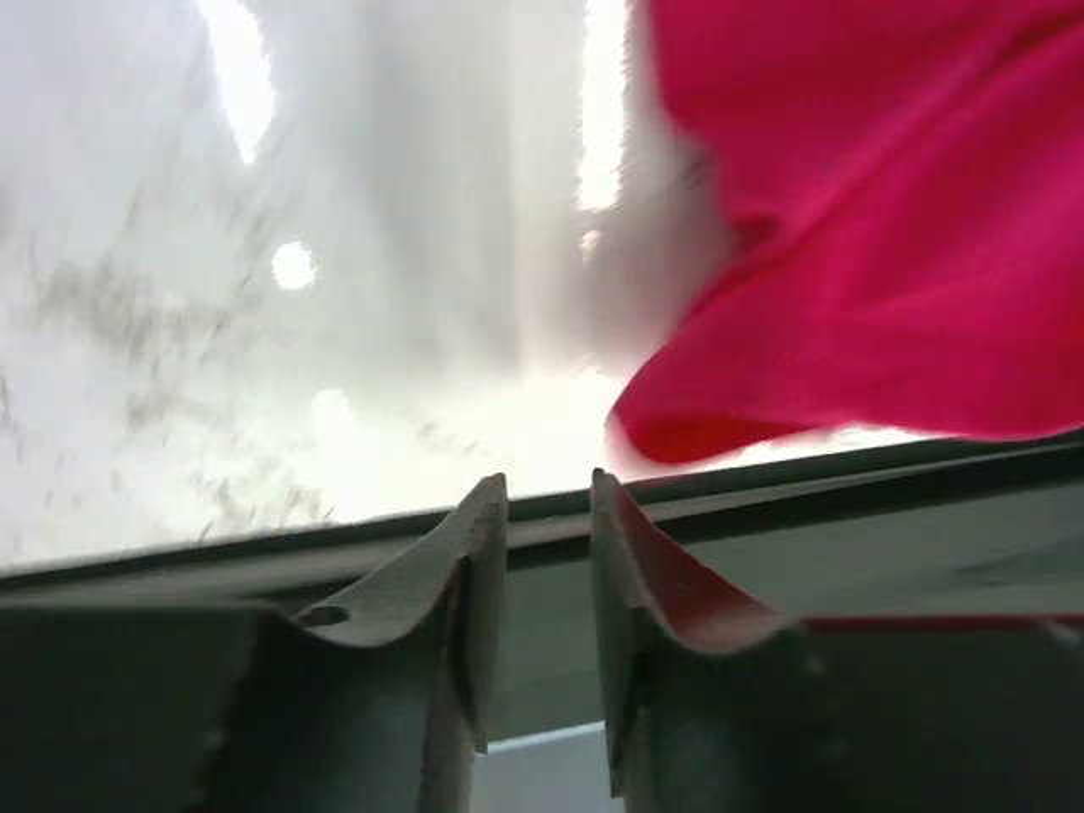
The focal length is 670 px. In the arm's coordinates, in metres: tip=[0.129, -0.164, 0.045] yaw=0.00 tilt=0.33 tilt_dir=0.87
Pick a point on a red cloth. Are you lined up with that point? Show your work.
Red cloth: at (893, 143)
Going straight down, the gripper lands at: (513, 393)
Offset right in the image ≈ 0.086 m
Offset up in the image ≈ 0.064 m
Image right, in the arm's axes = (cos(yaw), sin(yaw)) = (cos(0.00), sin(0.00)) = (1.000, 0.000)
Image up, in the arm's axes = (-sin(yaw), cos(yaw)) = (0.000, 1.000)
Move = offset right · image right + offset up · image up = 0.086 · (1.000, 0.000) + 0.064 · (0.000, 1.000) = (0.086, 0.064) m
New position = tip + move = (0.129, -0.164) + (0.086, 0.064) = (0.215, -0.100) m
Distance to move = √(0.086² + 0.064²) = 0.107 m
Lined up (within 0.02 m)? 0.107 ≥ 0.02, so no
